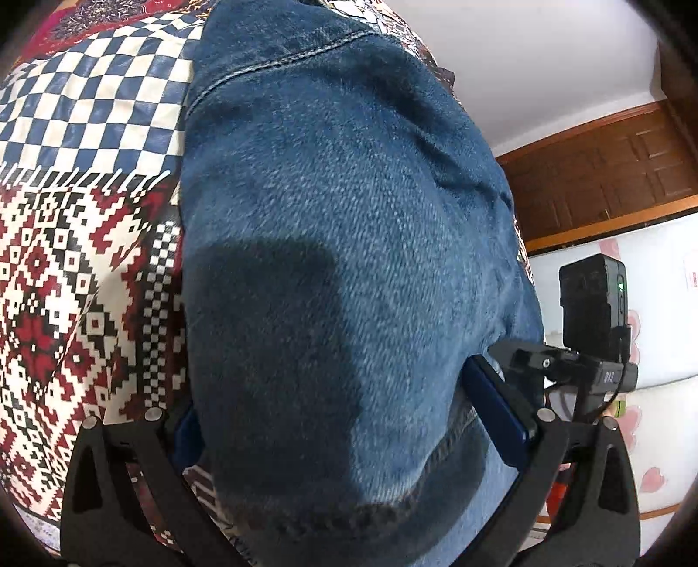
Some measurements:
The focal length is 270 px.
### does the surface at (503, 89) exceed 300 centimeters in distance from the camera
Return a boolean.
false

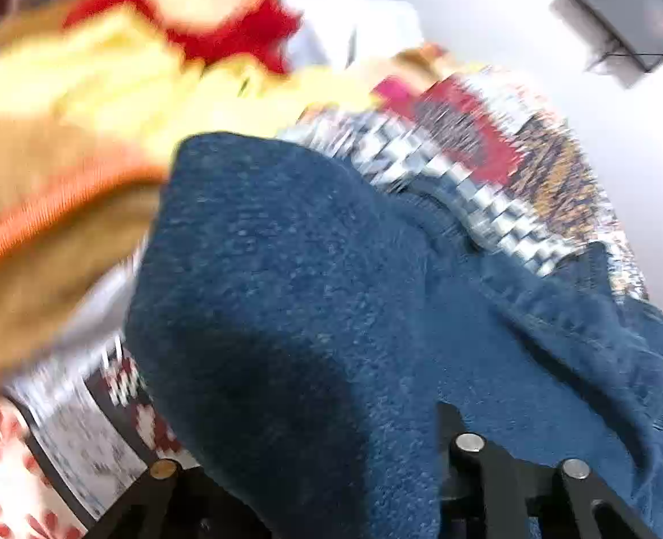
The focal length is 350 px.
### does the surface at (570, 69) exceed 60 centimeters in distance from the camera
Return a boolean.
true

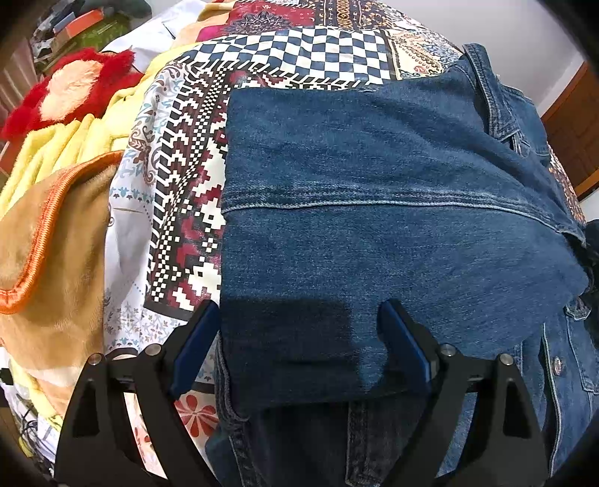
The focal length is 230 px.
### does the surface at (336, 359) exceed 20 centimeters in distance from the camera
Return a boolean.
false

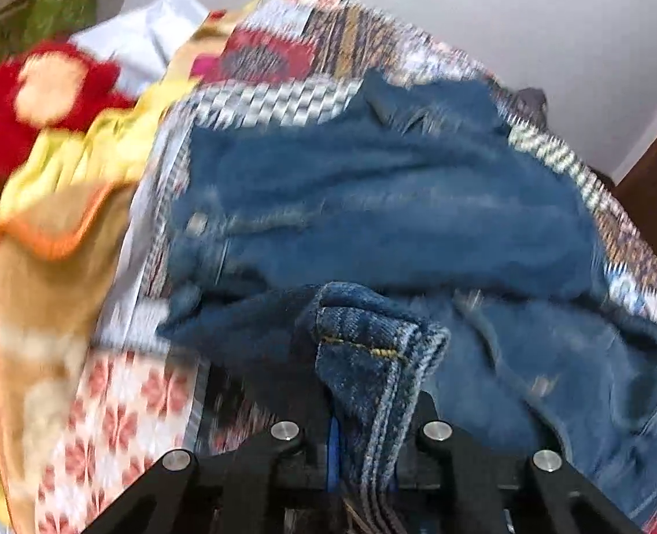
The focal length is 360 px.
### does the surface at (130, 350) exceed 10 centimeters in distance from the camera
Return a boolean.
true

